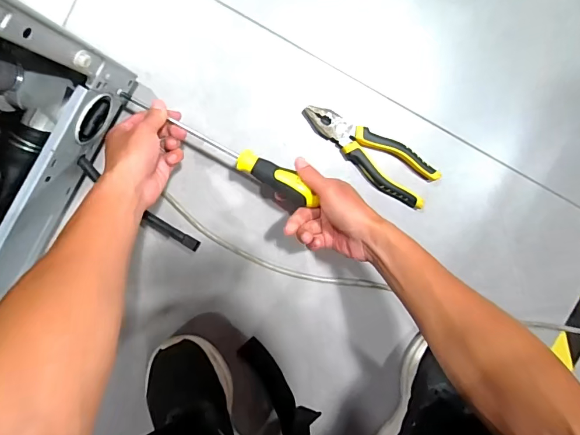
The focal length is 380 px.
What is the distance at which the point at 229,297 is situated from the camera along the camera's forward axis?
0.51 m

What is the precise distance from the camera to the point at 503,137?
0.51 m

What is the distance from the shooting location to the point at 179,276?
0.50 m

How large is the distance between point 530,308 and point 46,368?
1.852 feet

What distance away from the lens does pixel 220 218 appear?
49.8 centimetres

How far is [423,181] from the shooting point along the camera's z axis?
503 mm

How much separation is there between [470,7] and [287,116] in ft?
0.88

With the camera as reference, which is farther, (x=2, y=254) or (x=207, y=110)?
(x=207, y=110)

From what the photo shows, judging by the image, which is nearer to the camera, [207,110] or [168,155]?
[168,155]

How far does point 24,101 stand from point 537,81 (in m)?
0.60

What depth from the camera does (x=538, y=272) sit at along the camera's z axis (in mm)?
525

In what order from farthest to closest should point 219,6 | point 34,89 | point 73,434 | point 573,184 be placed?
point 573,184 > point 219,6 > point 34,89 > point 73,434

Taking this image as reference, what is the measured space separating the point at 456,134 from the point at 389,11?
178 millimetres

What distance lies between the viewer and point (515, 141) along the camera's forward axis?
1.670ft

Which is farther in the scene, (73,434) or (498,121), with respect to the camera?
(498,121)

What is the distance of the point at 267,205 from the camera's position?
50.0cm

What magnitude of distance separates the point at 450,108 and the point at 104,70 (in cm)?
40.8

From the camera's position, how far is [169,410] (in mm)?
484

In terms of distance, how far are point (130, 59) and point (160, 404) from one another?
42.2cm

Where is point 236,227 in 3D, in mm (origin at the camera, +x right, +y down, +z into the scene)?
(-68, 13, 502)

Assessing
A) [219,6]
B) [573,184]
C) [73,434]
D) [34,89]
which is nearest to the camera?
[73,434]

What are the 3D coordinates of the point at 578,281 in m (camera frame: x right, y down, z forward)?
(0.404, 0.090, 0.526)

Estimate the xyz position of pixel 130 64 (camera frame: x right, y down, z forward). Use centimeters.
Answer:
(-19.2, -18.5, 46.5)
